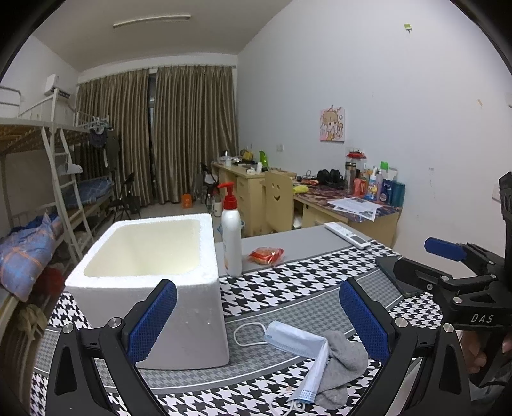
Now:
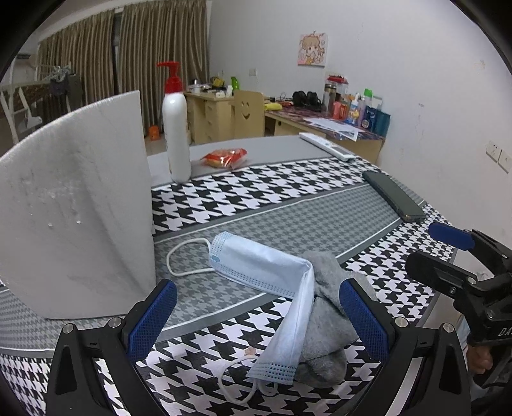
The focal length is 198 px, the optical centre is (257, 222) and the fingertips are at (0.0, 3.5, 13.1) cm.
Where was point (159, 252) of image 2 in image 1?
[227, 330]
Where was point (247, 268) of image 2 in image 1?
[289, 342]
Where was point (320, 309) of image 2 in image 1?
[332, 364]
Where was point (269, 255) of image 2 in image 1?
[303, 335]
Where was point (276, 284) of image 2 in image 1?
[306, 351]
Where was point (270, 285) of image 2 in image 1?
[302, 352]
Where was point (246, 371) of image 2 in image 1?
[286, 399]
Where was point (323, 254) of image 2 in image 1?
[336, 332]
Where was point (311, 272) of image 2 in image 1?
[326, 344]
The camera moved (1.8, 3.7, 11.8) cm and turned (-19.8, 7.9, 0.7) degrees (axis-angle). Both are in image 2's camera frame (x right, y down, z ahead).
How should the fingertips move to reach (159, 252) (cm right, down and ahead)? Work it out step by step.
Match in image 1: (227, 330)
Lens distortion: too large to triangulate
Depth by eye ≈ 19.2 cm
Right of the camera ≈ -10.6 cm
Down from the camera ≈ 3.2 cm
Offset = (right, down, depth) − fingertips = (-10.6, 3.2, 19.2) − (0.0, 3.5, 13.1) = (-10.6, -0.3, 6.1) cm
Is that point where the fingertips would close? no
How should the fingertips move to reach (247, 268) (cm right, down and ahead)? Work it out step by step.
Match in image 1: (289, 342)
Lens distortion: too large to triangulate
Depth by eye ≈ 16.4 cm
Right of the camera = (x − centre x) × depth ÷ focal length = (247 − 257) × 16.4 ÷ 198 = -0.8 cm
Down from the camera = (y − centre y) × depth ÷ focal length = (268 − 222) × 16.4 ÷ 198 = 3.8 cm
Offset = (right, down, depth) − fingertips = (-0.8, 3.8, 16.4) − (0.0, 3.5, 13.1) = (-0.8, 0.3, 3.3) cm
Is that point where the fingertips would close? no
